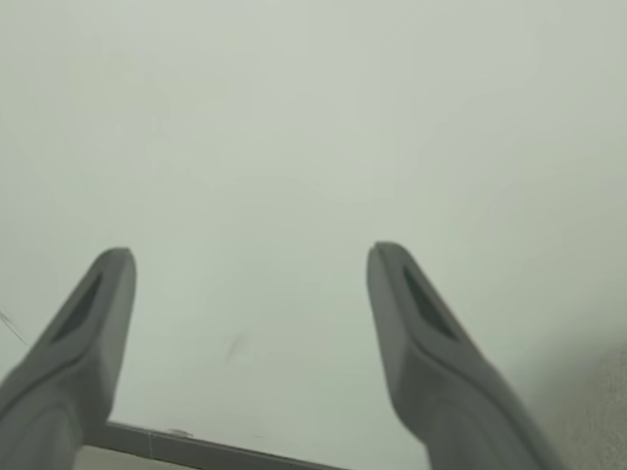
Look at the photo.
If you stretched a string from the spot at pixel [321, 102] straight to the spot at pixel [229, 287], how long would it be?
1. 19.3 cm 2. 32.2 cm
1.
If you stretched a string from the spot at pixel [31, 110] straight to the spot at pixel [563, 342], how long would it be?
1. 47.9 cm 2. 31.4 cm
1.
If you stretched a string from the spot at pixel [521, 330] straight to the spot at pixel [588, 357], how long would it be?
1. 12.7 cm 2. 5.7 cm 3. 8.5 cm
2.
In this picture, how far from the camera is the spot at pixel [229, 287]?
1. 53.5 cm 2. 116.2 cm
1.
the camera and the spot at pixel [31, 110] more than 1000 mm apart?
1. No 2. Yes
1.
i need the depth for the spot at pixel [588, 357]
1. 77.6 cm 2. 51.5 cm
2.
